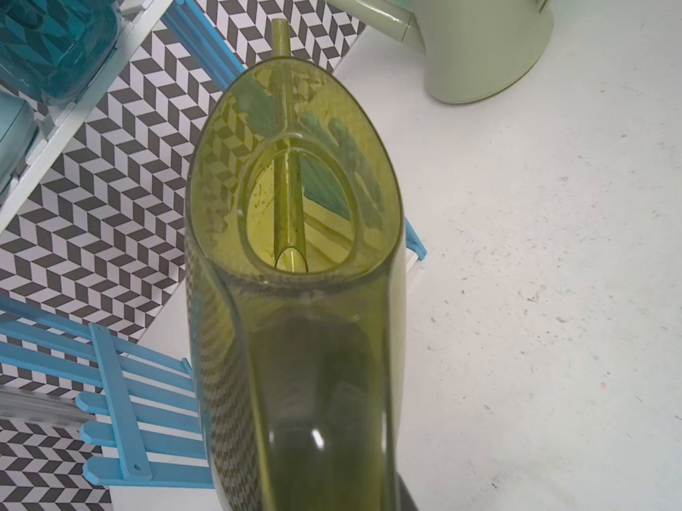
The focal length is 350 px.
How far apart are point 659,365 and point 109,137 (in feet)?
2.09

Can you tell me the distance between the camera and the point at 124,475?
20.5 centimetres

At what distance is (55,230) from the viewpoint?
0.48m

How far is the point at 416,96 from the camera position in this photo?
468mm

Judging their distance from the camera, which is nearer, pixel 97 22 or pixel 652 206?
pixel 97 22

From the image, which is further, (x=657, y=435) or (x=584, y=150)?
(x=584, y=150)

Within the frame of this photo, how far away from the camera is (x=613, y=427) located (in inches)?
9.47

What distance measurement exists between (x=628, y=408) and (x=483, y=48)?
0.33 metres

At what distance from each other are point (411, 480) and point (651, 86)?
37.2 centimetres

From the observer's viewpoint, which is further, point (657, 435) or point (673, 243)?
point (673, 243)

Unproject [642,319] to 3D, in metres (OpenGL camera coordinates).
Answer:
(0.207, -0.042, -0.260)

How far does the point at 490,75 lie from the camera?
1.317 ft

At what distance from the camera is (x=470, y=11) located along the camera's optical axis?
0.37 meters

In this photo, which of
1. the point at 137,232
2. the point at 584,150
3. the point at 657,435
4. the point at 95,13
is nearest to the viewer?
the point at 95,13

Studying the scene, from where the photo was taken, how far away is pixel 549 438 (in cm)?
25.2

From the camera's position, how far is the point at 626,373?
0.25 m

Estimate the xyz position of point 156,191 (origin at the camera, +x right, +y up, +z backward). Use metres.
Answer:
(-0.304, 0.097, -0.551)

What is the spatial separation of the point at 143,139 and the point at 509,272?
1.703 feet

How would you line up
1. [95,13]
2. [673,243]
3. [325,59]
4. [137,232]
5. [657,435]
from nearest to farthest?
[95,13], [657,435], [673,243], [137,232], [325,59]

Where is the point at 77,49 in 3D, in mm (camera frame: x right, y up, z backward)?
(-161, 117, -204)

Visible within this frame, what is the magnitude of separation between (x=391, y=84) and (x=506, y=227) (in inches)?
10.54

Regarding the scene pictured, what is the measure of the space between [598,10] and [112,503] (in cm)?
86.3

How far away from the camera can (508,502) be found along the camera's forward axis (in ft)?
0.81
